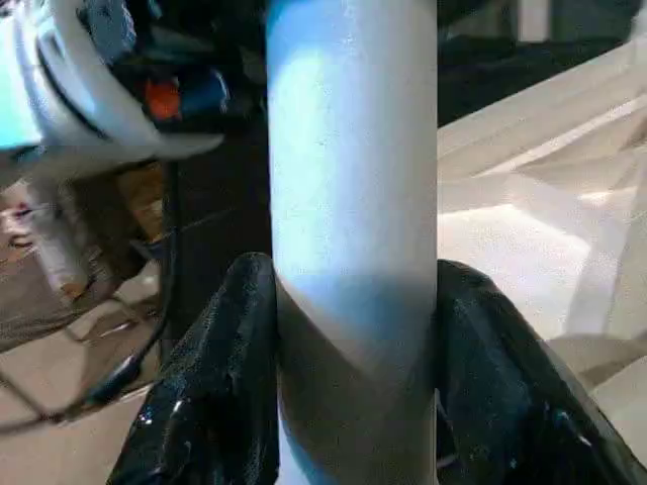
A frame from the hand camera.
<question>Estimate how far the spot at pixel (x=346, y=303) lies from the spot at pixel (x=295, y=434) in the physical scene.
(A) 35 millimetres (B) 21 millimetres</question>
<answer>A</answer>
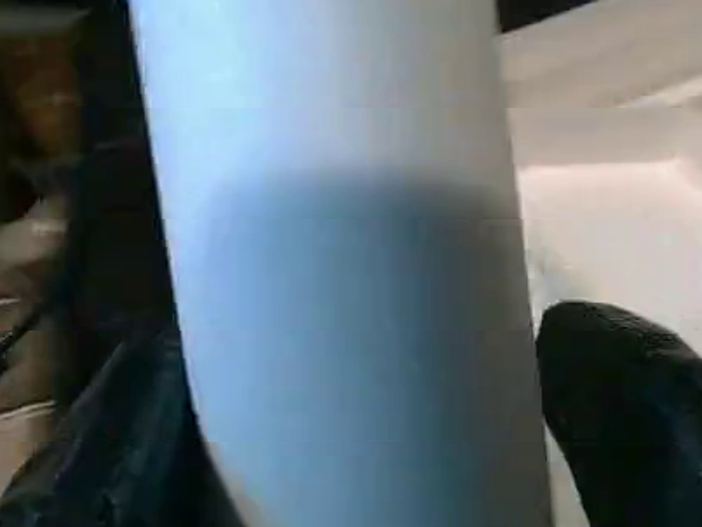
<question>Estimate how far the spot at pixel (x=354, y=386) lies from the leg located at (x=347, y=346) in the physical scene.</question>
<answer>4 millimetres</answer>
